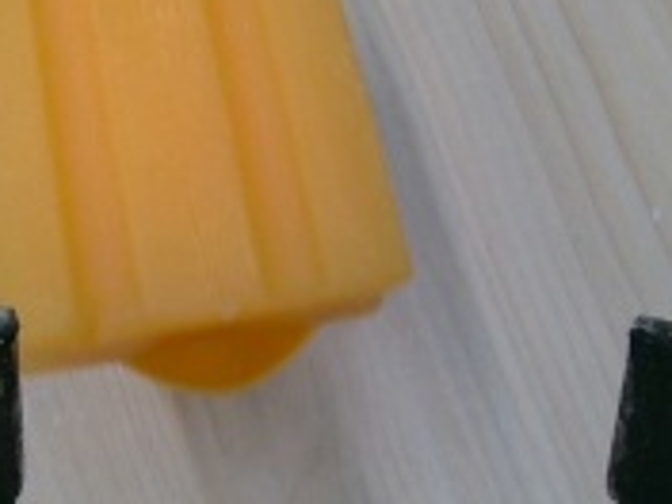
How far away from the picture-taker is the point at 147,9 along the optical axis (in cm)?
15.2

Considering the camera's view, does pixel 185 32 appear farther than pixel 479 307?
No

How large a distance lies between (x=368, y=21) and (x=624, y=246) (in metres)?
0.10

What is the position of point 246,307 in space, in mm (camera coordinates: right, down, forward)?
(-15, 9, 140)

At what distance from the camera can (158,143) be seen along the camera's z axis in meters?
0.14

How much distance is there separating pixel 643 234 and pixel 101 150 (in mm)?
163

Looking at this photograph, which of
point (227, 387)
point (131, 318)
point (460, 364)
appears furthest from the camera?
point (460, 364)

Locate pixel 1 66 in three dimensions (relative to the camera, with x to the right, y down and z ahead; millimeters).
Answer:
(-61, -34, 148)

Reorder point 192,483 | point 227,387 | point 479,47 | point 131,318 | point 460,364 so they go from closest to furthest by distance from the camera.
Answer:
point 131,318 < point 227,387 < point 192,483 < point 460,364 < point 479,47

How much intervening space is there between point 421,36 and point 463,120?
0.093ft

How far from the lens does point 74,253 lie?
0.454ft

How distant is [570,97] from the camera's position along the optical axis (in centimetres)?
25.3

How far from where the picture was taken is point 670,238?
0.808ft

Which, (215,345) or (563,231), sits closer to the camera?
(215,345)

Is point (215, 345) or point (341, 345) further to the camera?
point (341, 345)

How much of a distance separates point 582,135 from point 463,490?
10.8cm

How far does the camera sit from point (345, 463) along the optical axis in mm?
212

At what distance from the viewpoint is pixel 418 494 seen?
21.4 cm

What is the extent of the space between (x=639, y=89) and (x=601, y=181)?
0.107 feet

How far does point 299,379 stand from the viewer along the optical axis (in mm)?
216

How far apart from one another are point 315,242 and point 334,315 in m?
0.01

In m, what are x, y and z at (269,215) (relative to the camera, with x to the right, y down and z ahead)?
(-0.012, -0.006, 0.145)

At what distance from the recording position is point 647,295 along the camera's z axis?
0.24 meters
